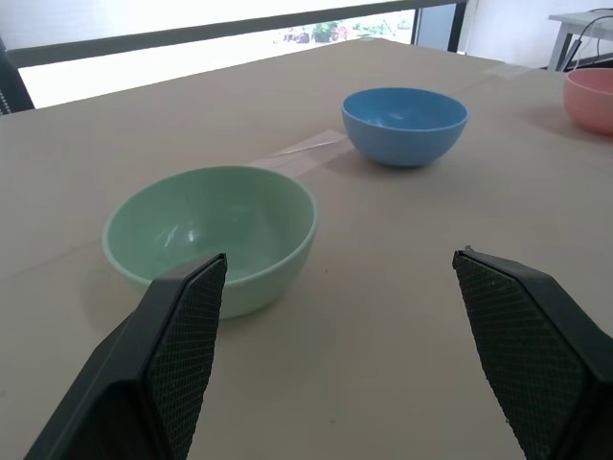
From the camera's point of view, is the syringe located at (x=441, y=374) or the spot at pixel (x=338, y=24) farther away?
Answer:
I can't find the syringe in this picture.
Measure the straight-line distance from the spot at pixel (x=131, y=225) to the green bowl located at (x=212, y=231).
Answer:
about 2.4 inches
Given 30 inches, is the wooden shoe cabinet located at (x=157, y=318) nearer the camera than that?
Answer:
I can't find the wooden shoe cabinet in this picture.
